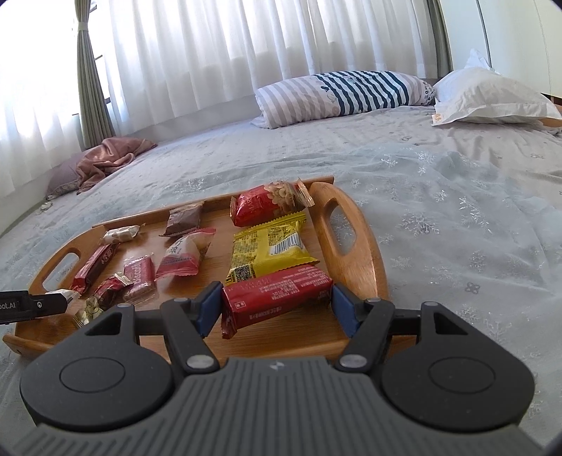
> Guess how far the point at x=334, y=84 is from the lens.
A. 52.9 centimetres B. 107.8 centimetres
B
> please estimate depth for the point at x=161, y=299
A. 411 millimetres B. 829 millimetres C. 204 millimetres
C
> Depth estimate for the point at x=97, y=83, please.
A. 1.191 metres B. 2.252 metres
A
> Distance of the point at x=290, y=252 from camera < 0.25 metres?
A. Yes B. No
A
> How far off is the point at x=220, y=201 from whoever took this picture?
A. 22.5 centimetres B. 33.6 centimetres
B
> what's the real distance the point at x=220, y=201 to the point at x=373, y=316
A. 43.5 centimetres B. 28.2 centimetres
B
